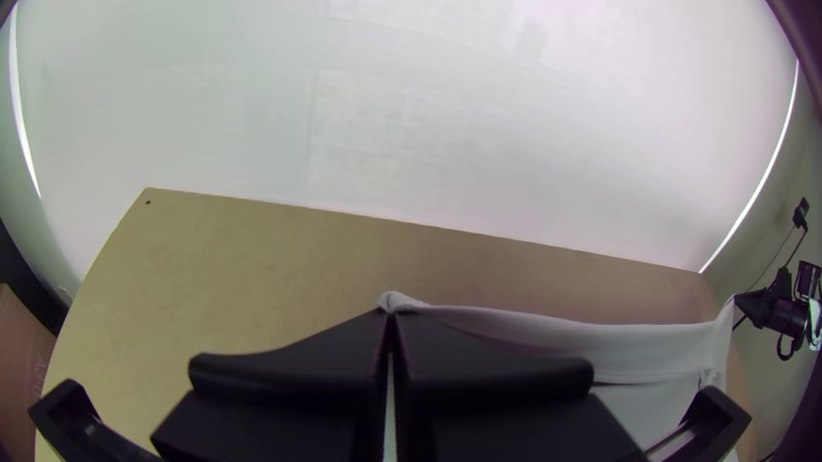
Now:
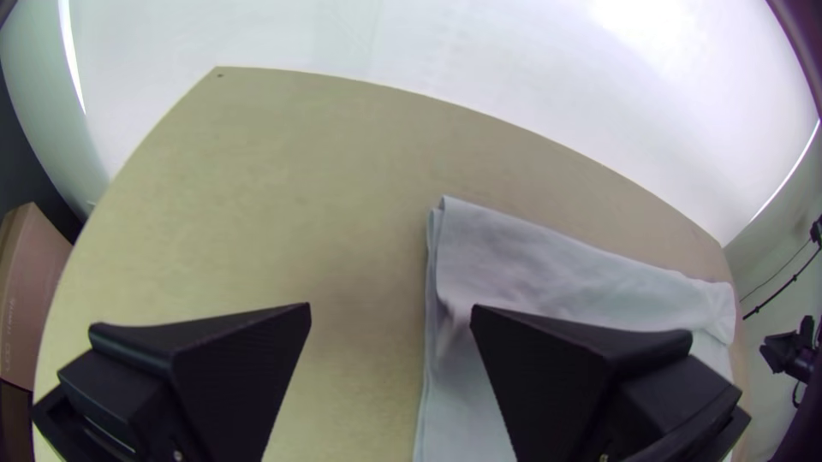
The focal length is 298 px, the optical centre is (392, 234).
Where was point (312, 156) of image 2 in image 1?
[232, 324]
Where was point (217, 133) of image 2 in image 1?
[143, 288]
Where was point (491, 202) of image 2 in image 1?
hidden
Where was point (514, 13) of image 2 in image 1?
[453, 102]
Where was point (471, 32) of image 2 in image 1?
[404, 134]
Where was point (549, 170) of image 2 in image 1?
[503, 284]
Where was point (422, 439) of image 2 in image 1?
out of view
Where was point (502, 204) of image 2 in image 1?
hidden
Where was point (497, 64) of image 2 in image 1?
[438, 166]
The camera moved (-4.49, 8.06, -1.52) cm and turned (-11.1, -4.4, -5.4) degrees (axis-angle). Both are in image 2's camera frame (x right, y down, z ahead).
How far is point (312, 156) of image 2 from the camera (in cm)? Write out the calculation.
In image 1: (232, 324)
Lens distortion: too large to triangulate
Estimated depth ≈ 22.7 cm
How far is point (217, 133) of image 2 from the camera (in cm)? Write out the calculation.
In image 1: (143, 288)
Lens distortion: too large to triangulate
Estimated depth ≈ 22.1 cm
